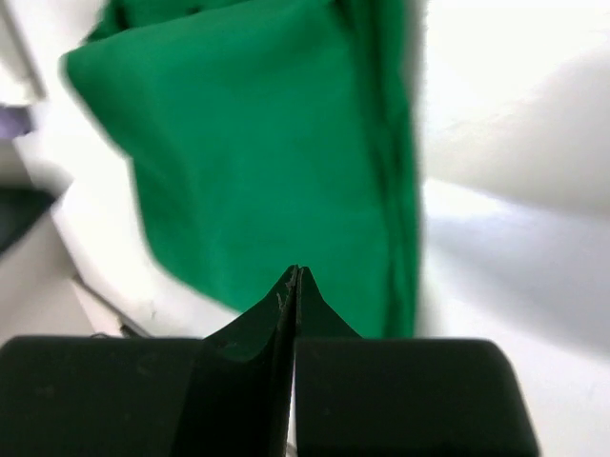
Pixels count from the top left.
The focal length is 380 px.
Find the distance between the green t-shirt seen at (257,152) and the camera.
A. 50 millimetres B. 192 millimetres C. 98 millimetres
B
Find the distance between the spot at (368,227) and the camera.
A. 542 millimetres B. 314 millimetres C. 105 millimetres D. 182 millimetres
D
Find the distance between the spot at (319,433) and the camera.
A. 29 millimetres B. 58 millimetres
A
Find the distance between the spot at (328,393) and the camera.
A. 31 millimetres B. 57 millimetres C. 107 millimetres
A
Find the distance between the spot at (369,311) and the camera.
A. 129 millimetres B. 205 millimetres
B
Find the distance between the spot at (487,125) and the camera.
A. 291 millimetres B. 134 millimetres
B
